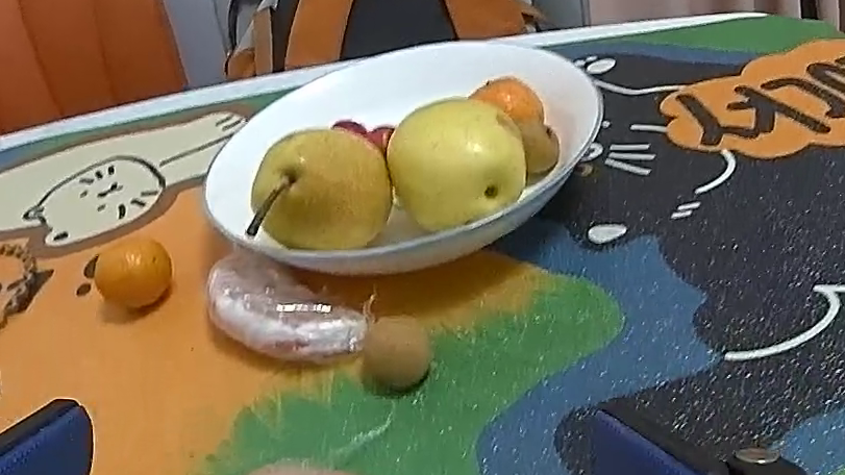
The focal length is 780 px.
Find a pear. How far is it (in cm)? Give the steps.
Location: (334, 203)
Opposite edges: (251, 190), (391, 190)
Size in pixels = 391 - 251 = 140 px
Real size: about 6.1 cm
Distance = focal length * real size / size in pixels = 780 * 6.1 / 140 = 34.0 cm
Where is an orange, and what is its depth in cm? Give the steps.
Location: (132, 273)
Opposite edges: (95, 264), (171, 279)
Size in pixels = sqrt((171 - 95)^2 + (279 - 264)^2) = 77 px
Real size: about 4.1 cm
Distance = focal length * real size / size in pixels = 780 * 4.1 / 77 = 41.5 cm
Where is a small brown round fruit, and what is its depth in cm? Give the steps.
Location: (398, 344)
Opposite edges: (395, 317), (395, 392)
Size in pixels = 392 - 317 = 75 px
Real size: about 2.9 cm
Distance = focal length * real size / size in pixels = 780 * 2.9 / 75 = 30.2 cm
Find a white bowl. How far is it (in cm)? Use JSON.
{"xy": [375, 90], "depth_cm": 47.6}
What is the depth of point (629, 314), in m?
0.297
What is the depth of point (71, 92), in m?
1.221
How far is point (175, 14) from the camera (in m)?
1.256
